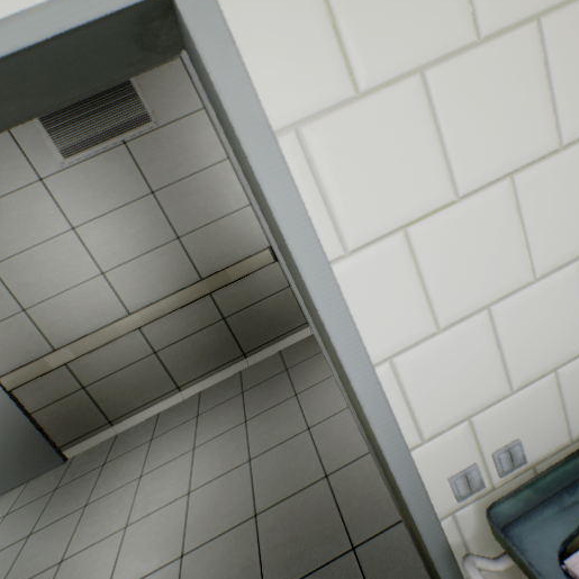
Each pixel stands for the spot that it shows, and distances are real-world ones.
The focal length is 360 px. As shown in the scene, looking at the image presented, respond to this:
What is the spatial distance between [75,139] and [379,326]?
364cm

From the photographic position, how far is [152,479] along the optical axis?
306 cm

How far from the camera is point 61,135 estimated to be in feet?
10.9

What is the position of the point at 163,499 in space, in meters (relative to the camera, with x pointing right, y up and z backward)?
(-0.95, -1.60, -2.77)

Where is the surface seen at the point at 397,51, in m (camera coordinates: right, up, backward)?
(0.19, 0.41, -0.62)

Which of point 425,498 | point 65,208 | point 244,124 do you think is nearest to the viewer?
point 244,124

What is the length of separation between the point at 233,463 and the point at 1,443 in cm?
273

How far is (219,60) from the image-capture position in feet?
1.86

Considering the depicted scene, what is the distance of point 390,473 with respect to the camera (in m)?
0.88

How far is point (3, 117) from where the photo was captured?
698 millimetres

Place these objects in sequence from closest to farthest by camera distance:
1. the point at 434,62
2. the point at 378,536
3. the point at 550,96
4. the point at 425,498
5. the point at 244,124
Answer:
the point at 244,124 < the point at 434,62 < the point at 550,96 < the point at 425,498 < the point at 378,536

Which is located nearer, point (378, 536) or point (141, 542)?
point (378, 536)

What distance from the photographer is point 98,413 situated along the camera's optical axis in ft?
13.1

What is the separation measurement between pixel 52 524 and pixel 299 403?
90.8 inches

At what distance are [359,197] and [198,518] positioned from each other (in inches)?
102

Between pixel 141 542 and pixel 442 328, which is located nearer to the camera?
pixel 442 328

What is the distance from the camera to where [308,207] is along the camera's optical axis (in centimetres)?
66

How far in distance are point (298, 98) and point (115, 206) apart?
341 cm

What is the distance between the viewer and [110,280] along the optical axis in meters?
3.69

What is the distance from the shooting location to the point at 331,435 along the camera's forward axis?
2.59 meters

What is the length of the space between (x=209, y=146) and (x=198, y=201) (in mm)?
541

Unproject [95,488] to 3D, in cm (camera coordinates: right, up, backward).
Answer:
(-174, -179, -331)

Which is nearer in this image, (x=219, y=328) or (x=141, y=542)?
(x=141, y=542)
